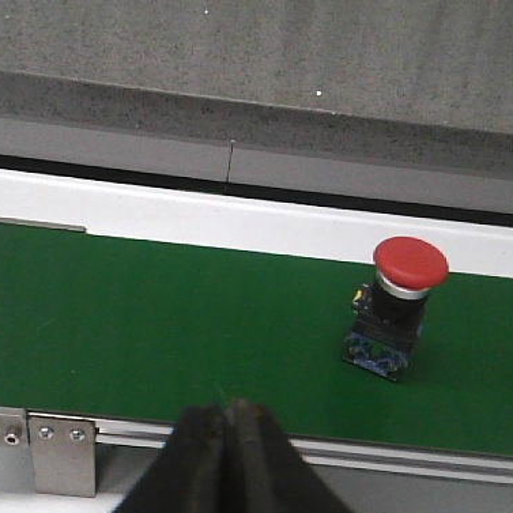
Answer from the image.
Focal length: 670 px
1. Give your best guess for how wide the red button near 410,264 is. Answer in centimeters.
~4 cm.
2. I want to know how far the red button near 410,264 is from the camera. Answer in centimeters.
~34 cm.
